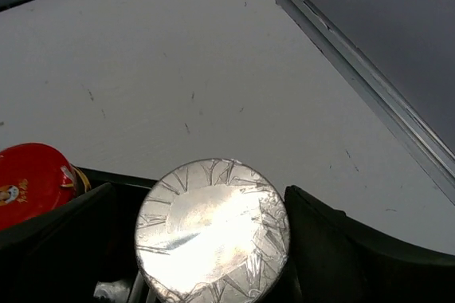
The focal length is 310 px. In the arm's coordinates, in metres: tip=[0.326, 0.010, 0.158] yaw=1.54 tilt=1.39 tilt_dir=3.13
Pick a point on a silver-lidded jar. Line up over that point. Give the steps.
Silver-lidded jar: at (211, 230)
Going straight down, the gripper lands at: (199, 192)
Offset right in the image ≈ 0.007 m
Offset up in the image ≈ -0.021 m
Image right, in the arm's axes = (cos(yaw), sin(yaw)) = (cos(1.54), sin(1.54)) = (0.031, 1.000)
Image up, in the arm's axes = (-sin(yaw), cos(yaw)) = (-1.000, 0.031)
Move = offset right * image right + offset up * image up = 0.007 * (0.031, 1.000) + (-0.021) * (-1.000, 0.031) = (0.021, 0.006) m
Goal = tip + move = (0.326, 0.010) + (0.021, 0.006) = (0.347, 0.016) m
Distance to move = sqrt(0.021^2 + 0.006^2) = 0.022 m
Lined up before the move (within 0.02 m)? 0.022 >= 0.02, so no
